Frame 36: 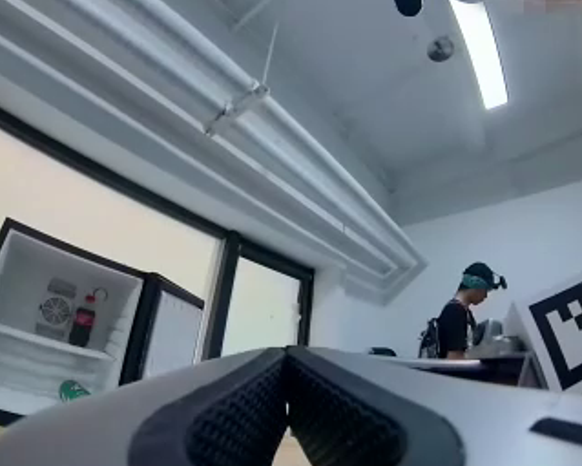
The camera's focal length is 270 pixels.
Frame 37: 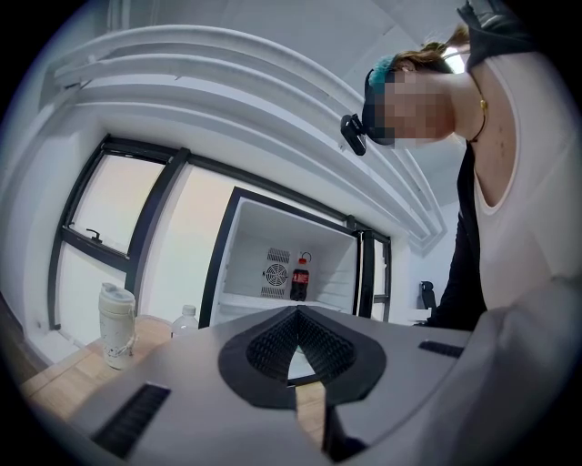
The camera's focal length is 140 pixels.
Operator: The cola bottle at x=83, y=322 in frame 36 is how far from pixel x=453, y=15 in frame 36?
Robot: Around 226.3 centimetres.
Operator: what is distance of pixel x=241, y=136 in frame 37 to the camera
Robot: Around 73.9 centimetres.
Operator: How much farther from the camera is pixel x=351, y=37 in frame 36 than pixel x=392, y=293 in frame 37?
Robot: 23.9 centimetres.
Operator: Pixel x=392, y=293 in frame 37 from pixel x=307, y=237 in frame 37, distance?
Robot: Around 186.0 centimetres.
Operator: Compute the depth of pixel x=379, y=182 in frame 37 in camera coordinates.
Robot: Around 117.6 centimetres.
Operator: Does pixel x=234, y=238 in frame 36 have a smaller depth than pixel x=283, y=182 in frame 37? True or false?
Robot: False.
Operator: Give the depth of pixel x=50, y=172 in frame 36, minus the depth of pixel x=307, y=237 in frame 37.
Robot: 58.8 centimetres.
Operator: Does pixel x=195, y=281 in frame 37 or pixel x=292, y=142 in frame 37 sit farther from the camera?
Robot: Pixel x=292, y=142 in frame 37.
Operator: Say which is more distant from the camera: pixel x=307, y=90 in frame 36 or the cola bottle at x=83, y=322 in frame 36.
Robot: Pixel x=307, y=90 in frame 36.
